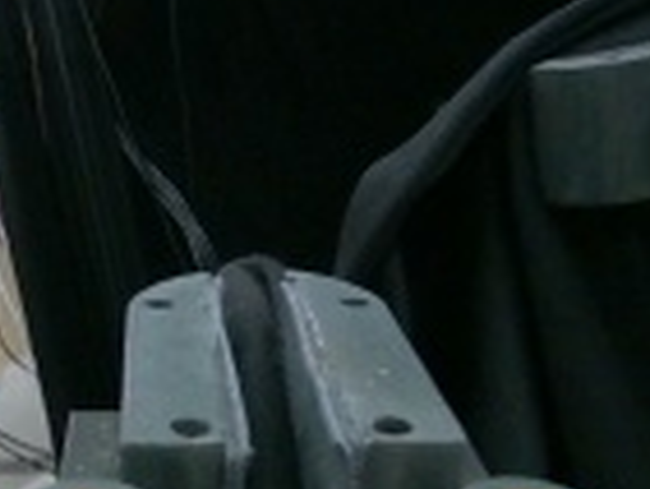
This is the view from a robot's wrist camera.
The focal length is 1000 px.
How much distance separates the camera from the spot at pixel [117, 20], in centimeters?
It's 139.3cm away.
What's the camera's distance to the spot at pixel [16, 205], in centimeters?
About 144.9cm.
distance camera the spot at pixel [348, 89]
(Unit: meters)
Around 1.280m.
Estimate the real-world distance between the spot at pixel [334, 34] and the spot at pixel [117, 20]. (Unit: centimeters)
About 33.3cm.
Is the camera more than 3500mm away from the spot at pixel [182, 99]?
No
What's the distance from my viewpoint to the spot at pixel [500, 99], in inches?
Somewhere near 7.0in.
